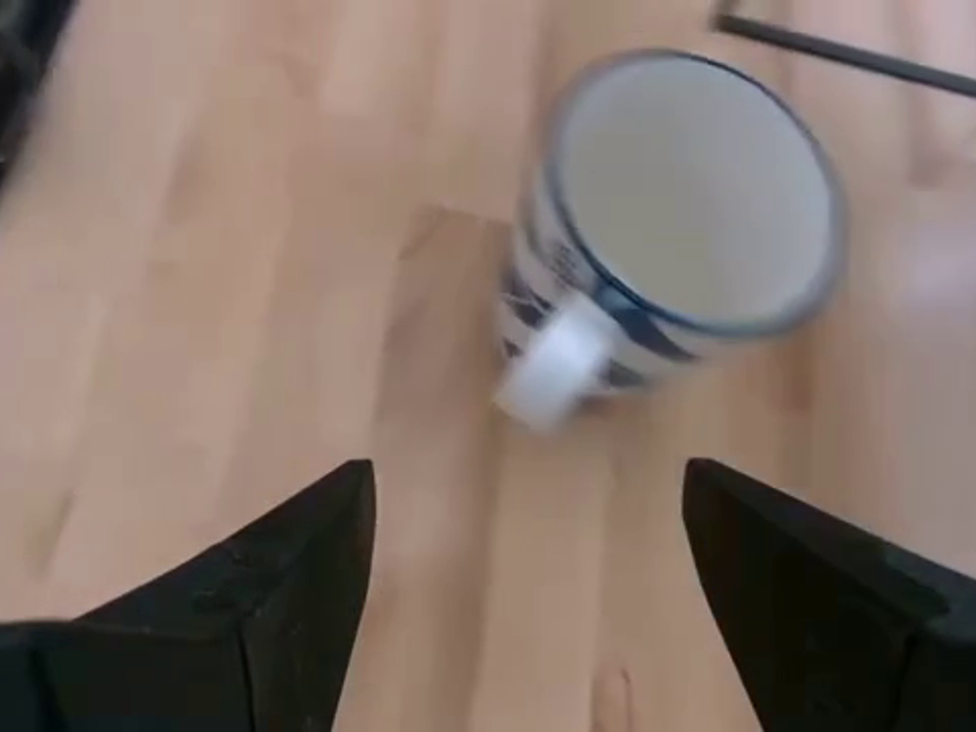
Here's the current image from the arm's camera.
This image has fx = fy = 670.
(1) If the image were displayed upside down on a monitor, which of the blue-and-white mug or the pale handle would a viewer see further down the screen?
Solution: the blue-and-white mug
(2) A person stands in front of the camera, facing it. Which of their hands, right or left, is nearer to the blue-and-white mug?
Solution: left
